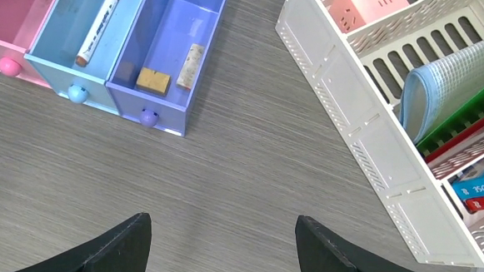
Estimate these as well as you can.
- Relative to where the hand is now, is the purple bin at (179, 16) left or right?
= left
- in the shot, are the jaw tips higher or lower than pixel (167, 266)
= higher
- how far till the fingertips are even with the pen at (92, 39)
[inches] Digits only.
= 11
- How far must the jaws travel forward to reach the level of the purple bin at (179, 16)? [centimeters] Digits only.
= 32
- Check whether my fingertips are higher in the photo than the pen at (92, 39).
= no
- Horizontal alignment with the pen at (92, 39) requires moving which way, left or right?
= left
